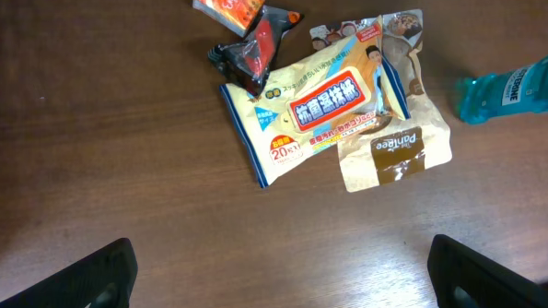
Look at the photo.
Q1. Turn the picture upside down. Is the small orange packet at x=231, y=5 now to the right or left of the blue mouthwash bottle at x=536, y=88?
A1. right

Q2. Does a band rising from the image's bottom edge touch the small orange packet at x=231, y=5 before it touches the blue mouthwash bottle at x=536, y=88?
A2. no

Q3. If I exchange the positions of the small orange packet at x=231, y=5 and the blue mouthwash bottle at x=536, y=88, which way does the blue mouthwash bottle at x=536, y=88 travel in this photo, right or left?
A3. left

